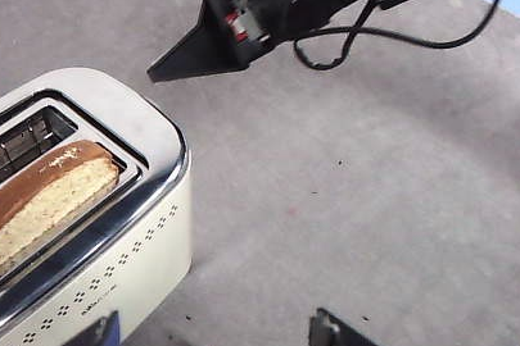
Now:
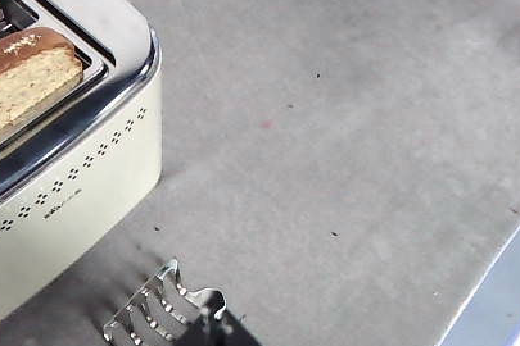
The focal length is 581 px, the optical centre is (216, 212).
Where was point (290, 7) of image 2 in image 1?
[310, 99]
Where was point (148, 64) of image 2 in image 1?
[179, 165]
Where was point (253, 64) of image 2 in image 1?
[276, 154]
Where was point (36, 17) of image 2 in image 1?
[75, 127]
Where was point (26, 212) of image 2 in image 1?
[65, 310]
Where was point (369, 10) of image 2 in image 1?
[385, 99]
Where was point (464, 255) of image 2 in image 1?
[499, 338]
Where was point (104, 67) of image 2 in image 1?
[138, 170]
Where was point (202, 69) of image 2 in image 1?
[227, 161]
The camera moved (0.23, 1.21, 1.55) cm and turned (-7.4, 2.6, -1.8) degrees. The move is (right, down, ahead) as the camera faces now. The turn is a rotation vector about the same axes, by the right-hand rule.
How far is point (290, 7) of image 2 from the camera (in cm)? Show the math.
Match in image 1: (310, 99)
Lens distortion: small
With the camera's turn undone = (310, 99) rotated by (7.4, -2.6, 1.8) degrees = (291, 22)
Shift in y = 22 - 7 = 15 px
Pixels from centre = 22 - 212 = -190 px
Depth = (focal length * move down - pixels from centre * move ahead) / shift = (581 * 1.21 - (-190) * 1.55) / 15 = (703.01 - (-294.5)) / 15 = 997.51 / 15 = 66.5 cm
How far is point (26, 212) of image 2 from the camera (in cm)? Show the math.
Match in image 1: (65, 310)
Lens distortion: small
With the camera's turn undone = (65, 310) rotated by (7.4, -2.6, 1.8) degrees = (37, 230)
Shift in y = 230 - 212 = 18 px
Pixels from centre = 230 - 212 = 18 px
Depth = (focal length * move down - pixels from centre * move ahead) / shift = (581 * 1.21 - 18 * 1.55) / 18 = (703.01 - 27.9) / 18 = 675.11 / 18 = 37.5 cm
